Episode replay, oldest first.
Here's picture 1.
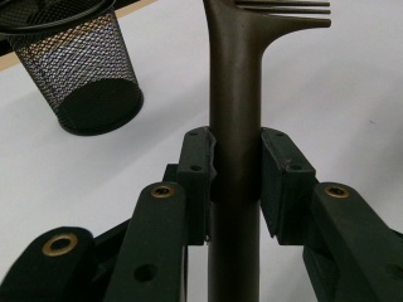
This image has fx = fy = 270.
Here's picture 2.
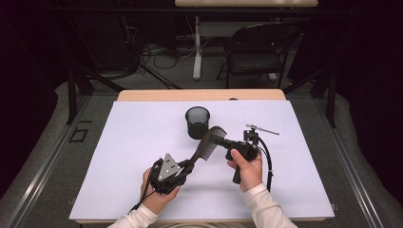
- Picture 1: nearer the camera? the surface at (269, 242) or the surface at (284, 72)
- The surface at (269, 242) is nearer the lens.
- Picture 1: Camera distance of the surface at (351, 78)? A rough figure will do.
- Its depth is about 27 centimetres.
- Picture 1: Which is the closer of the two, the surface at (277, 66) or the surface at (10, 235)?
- Going with the surface at (10, 235).
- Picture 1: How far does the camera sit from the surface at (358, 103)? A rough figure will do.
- Maybe 24 centimetres.
